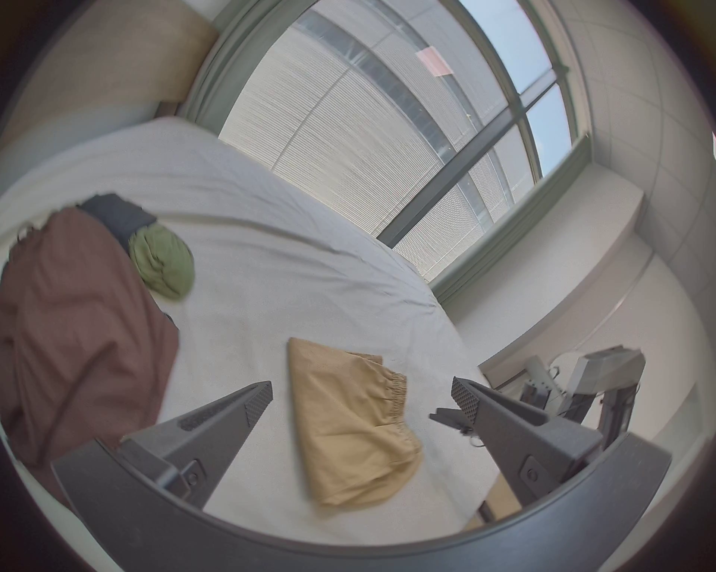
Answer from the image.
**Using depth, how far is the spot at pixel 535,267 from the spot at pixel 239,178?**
238.7 centimetres

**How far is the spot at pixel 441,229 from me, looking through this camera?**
153.9 centimetres

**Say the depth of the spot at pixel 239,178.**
58.0 centimetres

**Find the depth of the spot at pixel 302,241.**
58.8 centimetres

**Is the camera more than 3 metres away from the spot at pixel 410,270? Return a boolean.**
false

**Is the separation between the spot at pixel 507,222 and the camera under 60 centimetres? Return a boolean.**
false

